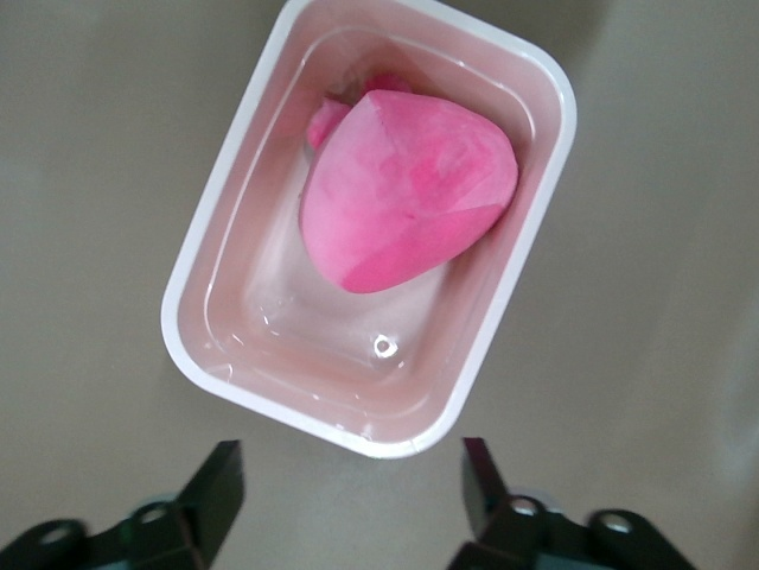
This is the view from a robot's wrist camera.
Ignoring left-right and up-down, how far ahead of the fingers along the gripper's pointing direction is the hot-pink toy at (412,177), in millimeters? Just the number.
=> 194
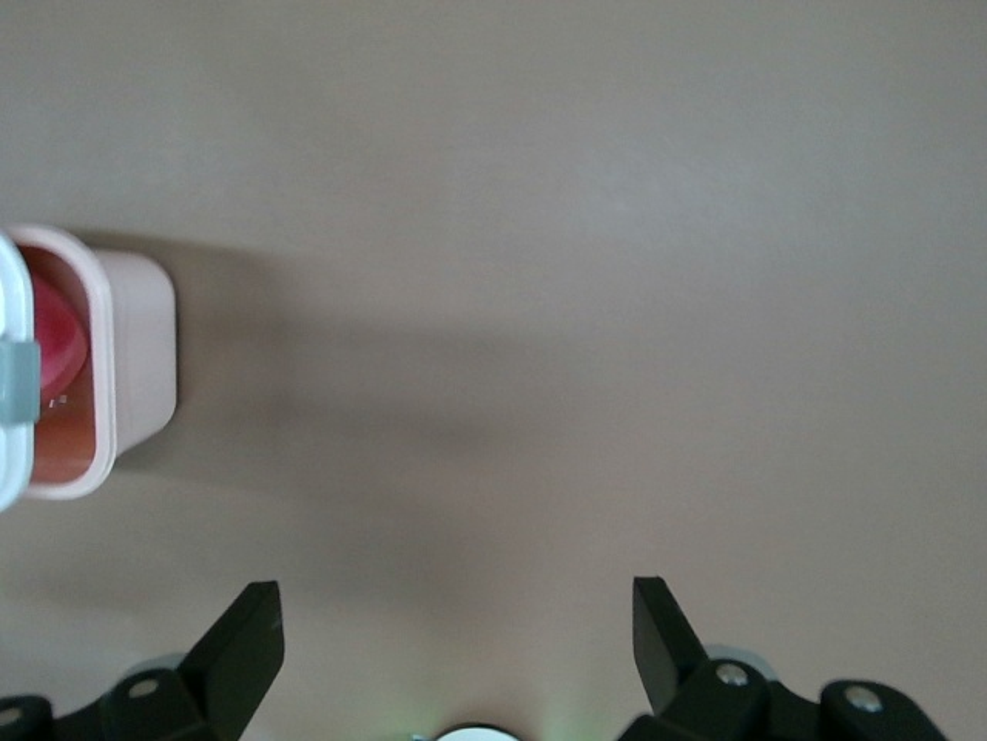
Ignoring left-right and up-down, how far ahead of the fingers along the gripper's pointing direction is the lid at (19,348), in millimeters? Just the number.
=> 252
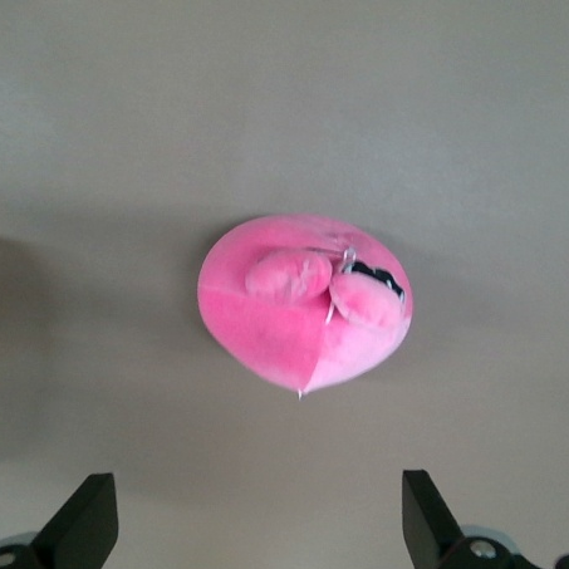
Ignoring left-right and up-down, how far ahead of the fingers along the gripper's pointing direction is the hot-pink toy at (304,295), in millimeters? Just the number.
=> 165
